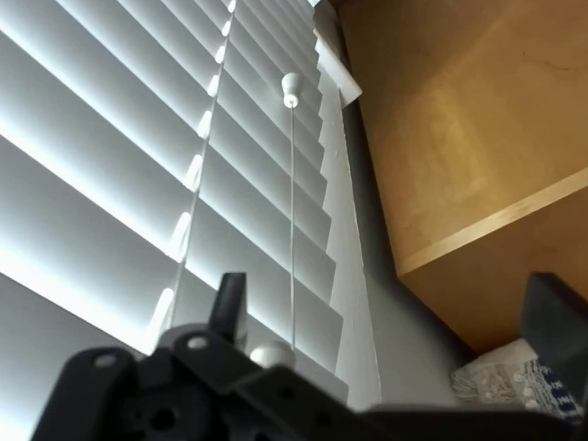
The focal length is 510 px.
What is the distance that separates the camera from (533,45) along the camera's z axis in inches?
27.36

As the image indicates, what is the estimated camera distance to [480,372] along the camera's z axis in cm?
66.0

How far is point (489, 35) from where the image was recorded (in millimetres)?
766

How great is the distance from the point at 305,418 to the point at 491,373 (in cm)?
64.1

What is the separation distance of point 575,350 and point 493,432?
0.06m

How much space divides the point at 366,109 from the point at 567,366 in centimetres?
78.1

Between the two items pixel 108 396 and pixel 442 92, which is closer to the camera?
pixel 108 396

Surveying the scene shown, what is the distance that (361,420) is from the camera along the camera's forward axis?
0.272 ft

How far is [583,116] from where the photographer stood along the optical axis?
583 mm

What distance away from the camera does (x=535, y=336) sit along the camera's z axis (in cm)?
15.2

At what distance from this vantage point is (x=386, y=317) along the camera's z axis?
579mm

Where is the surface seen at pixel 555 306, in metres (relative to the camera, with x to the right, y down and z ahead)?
(0.071, 0.024, 0.141)

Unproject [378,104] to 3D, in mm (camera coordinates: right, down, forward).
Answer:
(139, -193, 863)

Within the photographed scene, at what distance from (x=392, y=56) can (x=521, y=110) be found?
0.32m

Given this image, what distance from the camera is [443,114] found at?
2.426 ft

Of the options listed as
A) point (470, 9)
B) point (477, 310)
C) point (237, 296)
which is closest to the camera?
point (237, 296)

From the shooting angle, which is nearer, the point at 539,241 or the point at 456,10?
the point at 539,241

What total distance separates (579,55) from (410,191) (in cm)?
25.4

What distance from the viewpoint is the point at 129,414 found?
10.4 centimetres

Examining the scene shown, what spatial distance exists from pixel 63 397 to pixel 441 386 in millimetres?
599

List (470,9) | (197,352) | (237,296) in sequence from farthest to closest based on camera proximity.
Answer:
(470,9)
(237,296)
(197,352)

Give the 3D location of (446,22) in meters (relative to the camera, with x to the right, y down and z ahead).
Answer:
(0.248, -0.323, 0.857)

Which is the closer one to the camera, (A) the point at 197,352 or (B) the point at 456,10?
(A) the point at 197,352
